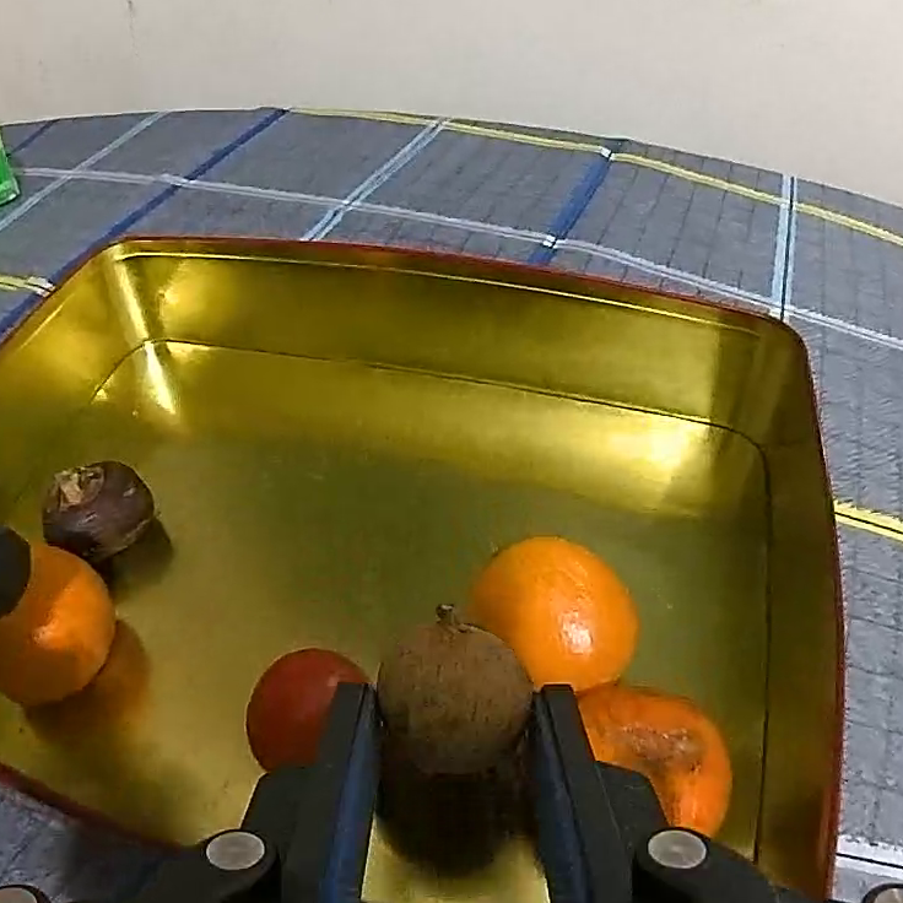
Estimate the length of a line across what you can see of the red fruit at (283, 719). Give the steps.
Physical size ≈ 2.9 cm
Endpoints: (255, 759), (333, 651)
Apparent size = √((333 - 255)² + (759 - 651)²) = 133 px
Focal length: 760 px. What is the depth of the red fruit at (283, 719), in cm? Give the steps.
Distance = focal length × physical size / apparent size = 760 × 2.9 / 133 = 16.6 cm
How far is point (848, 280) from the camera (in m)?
0.307
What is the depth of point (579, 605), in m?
0.163
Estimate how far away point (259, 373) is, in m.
0.259
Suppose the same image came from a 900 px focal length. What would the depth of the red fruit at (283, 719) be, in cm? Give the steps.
Distance = focal length × physical size / apparent size = 900 × 2.9 / 133 = 19.6 cm
